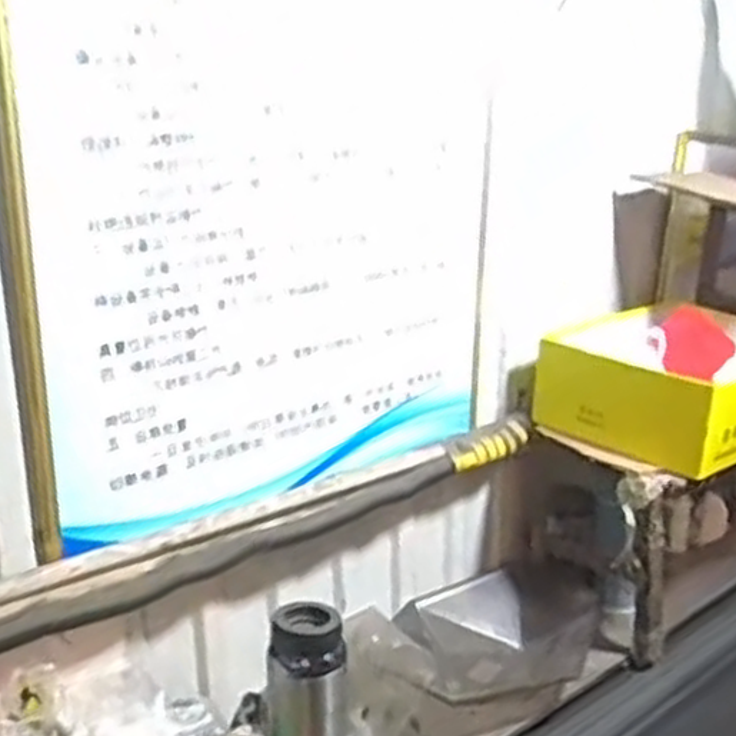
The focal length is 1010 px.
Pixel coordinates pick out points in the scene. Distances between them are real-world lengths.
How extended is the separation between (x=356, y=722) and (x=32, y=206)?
650mm

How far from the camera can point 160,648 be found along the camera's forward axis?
1074 mm

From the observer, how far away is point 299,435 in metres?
1.129

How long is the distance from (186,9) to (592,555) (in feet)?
2.823

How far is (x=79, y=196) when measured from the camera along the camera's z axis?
2.891 feet

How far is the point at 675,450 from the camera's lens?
1203mm

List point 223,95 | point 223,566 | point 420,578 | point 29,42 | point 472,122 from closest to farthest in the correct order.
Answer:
point 29,42 → point 223,95 → point 223,566 → point 472,122 → point 420,578

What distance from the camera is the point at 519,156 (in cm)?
125.0

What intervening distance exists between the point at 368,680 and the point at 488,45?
0.736 meters

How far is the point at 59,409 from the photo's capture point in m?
0.916

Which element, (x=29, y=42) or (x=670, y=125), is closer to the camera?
(x=29, y=42)

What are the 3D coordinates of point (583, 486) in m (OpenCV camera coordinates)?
(0.314, 0.173, 1.455)

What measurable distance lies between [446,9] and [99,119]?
0.437 meters

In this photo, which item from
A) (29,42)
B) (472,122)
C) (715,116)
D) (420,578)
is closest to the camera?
(29,42)

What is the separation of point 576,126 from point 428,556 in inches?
22.98

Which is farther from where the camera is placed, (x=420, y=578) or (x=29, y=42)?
(x=420, y=578)

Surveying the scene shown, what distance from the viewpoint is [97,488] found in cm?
96.5

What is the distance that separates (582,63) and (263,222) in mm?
500

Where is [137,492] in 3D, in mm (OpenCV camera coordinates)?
(-227, 123, 1001)

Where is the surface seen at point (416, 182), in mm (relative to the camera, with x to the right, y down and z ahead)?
(54, -205, 1140)

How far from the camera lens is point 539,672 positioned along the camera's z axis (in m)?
1.217

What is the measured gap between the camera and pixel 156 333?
96.7cm
